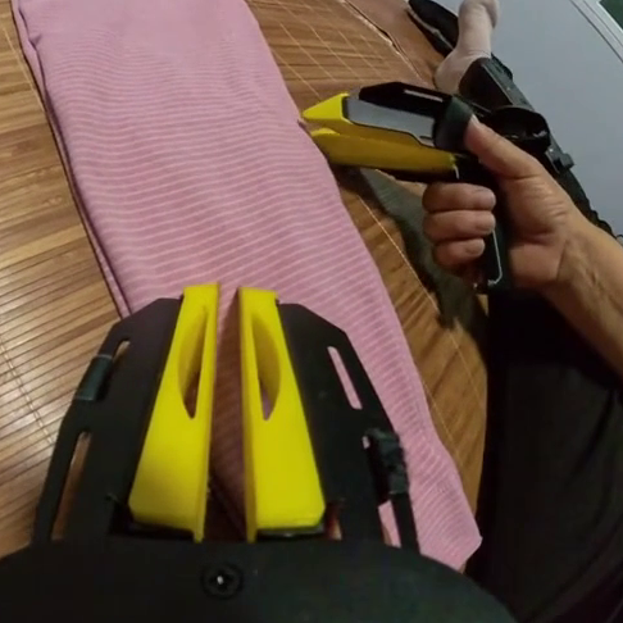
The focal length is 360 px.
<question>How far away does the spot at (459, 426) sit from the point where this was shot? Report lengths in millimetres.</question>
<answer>359 millimetres</answer>
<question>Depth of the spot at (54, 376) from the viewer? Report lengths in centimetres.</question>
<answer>16.0 centimetres</answer>
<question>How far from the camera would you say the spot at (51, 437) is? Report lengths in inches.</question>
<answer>5.8 inches</answer>
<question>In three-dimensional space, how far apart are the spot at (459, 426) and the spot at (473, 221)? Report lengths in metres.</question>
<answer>0.200 metres</answer>
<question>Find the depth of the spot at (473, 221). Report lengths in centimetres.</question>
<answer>31.3 centimetres</answer>
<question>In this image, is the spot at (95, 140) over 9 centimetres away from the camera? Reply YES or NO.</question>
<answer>YES</answer>
